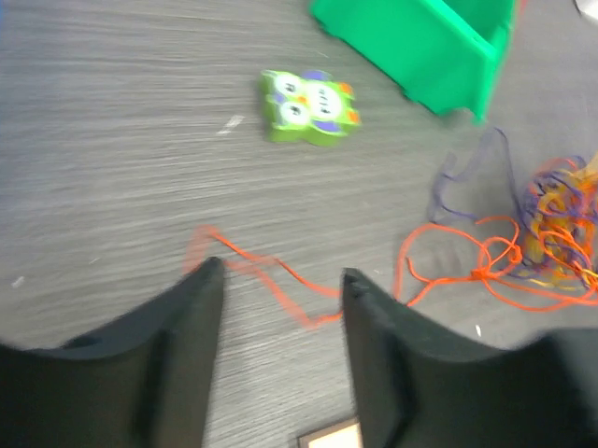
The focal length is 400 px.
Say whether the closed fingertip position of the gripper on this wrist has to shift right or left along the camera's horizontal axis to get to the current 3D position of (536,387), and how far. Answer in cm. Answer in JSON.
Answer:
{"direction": "right", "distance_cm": 2.9}

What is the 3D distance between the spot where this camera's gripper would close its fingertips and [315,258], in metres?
0.128

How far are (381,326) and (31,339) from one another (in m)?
0.192

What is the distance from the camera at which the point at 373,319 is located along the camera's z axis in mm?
92

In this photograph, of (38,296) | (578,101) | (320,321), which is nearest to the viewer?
(38,296)

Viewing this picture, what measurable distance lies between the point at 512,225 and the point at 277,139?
228 mm

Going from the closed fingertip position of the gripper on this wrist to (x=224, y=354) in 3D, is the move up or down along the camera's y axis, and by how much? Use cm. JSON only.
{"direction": "down", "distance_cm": 5.7}

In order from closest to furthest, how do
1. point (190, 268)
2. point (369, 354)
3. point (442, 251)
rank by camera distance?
point (369, 354) < point (190, 268) < point (442, 251)

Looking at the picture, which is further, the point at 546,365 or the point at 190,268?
the point at 190,268

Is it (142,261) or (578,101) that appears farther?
(578,101)

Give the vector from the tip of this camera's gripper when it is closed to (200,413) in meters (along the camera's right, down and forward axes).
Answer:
(-0.019, 0.031, -0.045)

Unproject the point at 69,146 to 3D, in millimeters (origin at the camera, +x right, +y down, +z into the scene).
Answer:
(-136, -46, 235)

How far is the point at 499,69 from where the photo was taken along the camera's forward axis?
43.2 centimetres

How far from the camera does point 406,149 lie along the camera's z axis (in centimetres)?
34.1

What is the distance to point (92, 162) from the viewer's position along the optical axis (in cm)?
23.7

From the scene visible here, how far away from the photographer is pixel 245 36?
0.311 m

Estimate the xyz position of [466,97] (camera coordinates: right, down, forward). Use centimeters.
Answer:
(13.8, -10.4, 33.3)

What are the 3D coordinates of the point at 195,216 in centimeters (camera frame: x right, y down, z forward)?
(-6.5, -0.5, 25.2)

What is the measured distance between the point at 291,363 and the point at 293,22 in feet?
0.885

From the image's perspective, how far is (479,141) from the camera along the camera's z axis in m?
0.382

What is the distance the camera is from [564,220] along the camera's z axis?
296 millimetres

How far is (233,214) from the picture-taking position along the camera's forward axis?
26.2cm

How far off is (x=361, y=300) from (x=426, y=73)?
28.5cm

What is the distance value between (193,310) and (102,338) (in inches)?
0.94

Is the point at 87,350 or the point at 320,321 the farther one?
the point at 320,321

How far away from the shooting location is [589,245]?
29.5cm

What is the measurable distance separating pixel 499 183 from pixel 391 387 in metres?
0.351
